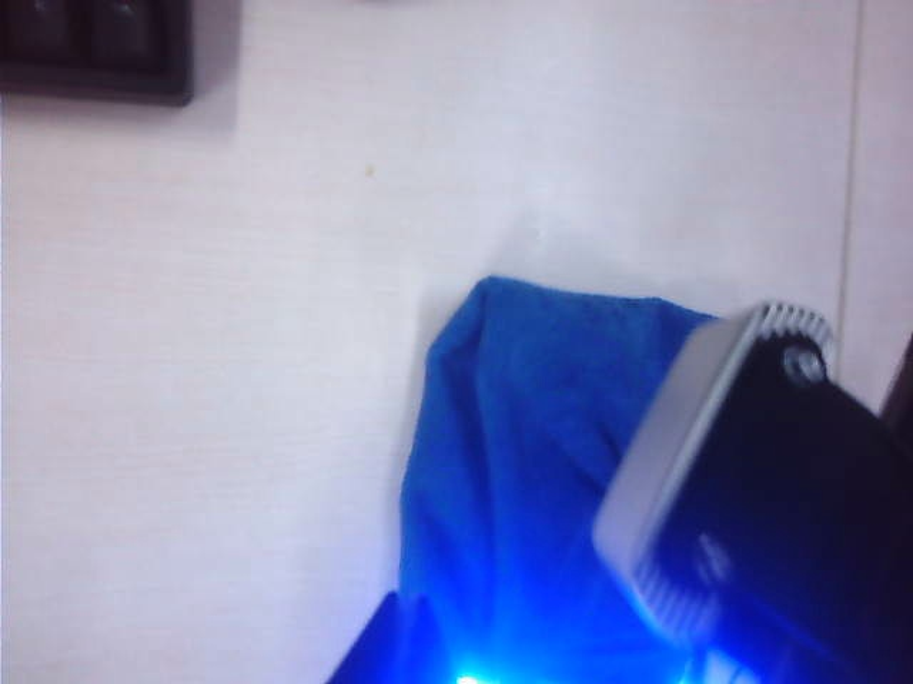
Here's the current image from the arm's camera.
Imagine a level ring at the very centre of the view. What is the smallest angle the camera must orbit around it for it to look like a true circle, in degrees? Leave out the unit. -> 19
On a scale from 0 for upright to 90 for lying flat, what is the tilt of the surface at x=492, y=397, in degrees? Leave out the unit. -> 86
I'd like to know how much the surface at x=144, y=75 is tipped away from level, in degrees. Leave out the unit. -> 25
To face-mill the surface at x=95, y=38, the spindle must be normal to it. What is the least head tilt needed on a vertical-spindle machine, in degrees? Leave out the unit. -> 16
